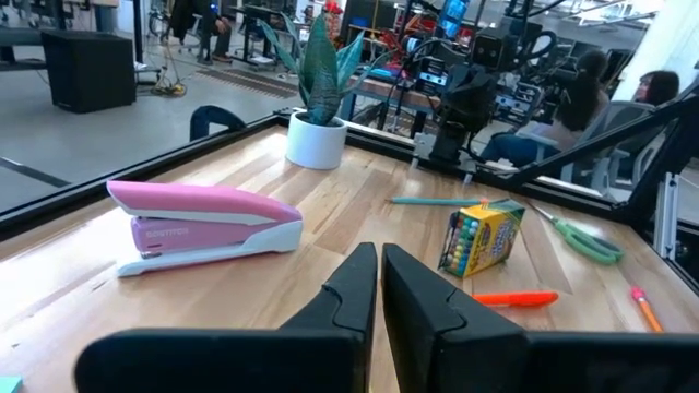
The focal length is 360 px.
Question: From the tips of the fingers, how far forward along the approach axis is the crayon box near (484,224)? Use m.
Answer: 0.26 meters

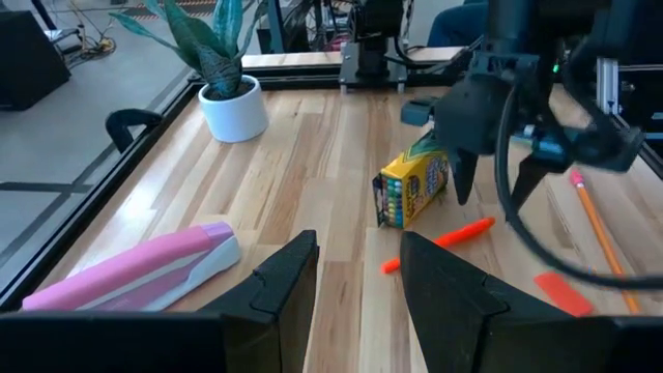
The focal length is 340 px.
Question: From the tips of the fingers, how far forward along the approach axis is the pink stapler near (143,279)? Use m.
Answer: 0.17 meters

